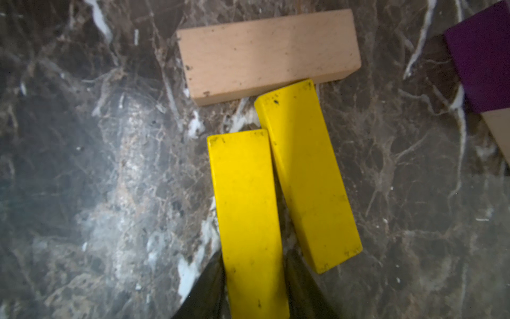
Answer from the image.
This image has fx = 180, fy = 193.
(1) If I'm looking through this camera, how far away is the wooden plank at [241, 59]? A rough figure will do.
Solution: 0.08 m
(2) With depth held fixed, what translation aligns the gripper with the wooden plank at [241, 59]? A rough figure will do.
Solution: Left: 0.01 m, then up: 0.09 m
